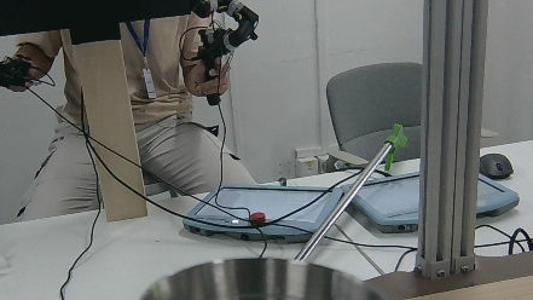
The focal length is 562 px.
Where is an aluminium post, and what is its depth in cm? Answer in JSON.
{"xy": [453, 77], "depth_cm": 62.3}
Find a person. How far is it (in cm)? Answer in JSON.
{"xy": [133, 53], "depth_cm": 161.5}
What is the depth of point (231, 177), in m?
1.495
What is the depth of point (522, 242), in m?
0.928
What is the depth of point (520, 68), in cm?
247.3
